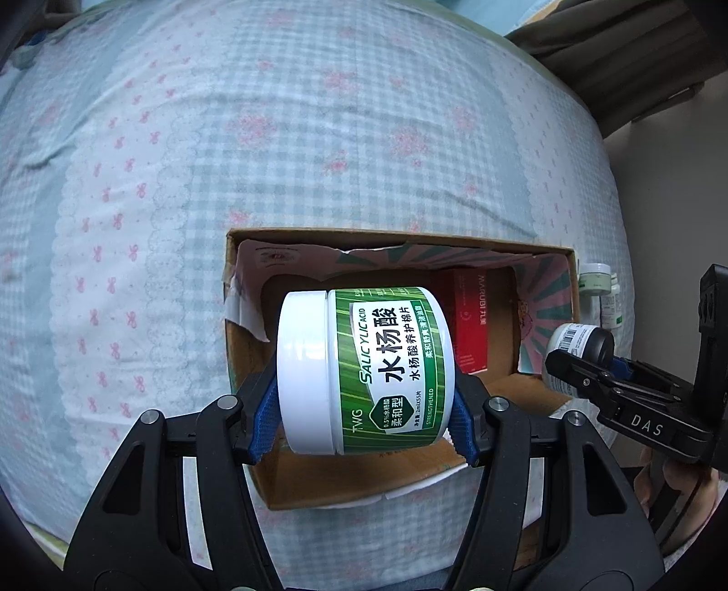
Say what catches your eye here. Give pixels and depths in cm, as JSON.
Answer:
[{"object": "open cardboard box", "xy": [398, 239], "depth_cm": 17.1}, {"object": "checked bedspread", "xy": [227, 158], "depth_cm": 22.8}, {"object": "white lid", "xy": [305, 373], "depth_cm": 7.8}]

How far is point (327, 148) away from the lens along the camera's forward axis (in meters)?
0.260

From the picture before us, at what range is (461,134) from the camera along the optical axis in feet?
1.046

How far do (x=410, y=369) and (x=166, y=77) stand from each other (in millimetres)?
387

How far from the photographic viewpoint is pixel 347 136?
0.269 meters

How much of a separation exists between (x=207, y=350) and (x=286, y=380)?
178 millimetres

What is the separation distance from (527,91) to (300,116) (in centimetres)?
46.4

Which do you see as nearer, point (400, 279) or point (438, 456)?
point (438, 456)

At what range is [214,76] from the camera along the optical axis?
0.734 ft

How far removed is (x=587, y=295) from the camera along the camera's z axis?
1.257 ft

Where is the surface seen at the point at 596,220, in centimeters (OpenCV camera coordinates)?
(48.6, -12.3, 42.8)

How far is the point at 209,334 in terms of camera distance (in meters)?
0.214

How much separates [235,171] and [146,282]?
132 mm

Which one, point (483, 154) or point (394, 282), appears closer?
point (394, 282)

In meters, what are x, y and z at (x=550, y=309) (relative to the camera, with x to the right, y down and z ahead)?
(0.213, 0.035, 0.268)

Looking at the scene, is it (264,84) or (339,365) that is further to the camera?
(264,84)

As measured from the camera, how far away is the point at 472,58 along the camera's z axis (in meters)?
0.353

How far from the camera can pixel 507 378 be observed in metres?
0.296
